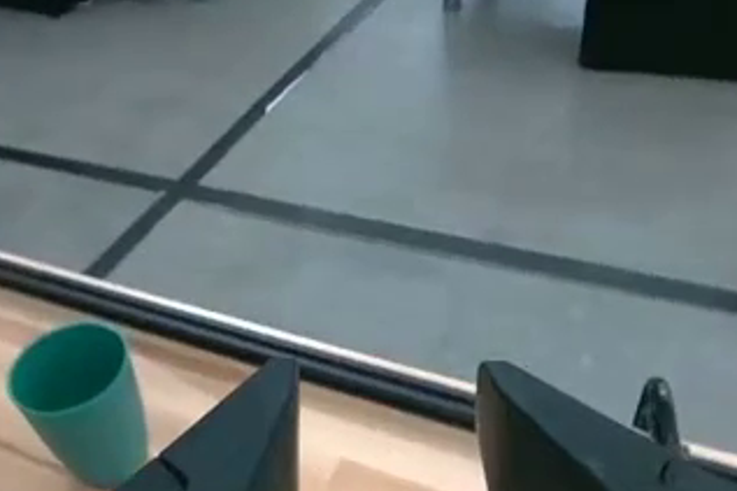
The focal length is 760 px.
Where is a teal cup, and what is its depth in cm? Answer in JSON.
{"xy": [73, 382], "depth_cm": 53.2}
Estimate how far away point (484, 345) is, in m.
1.70
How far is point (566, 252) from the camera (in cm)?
190.4
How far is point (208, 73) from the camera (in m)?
2.89
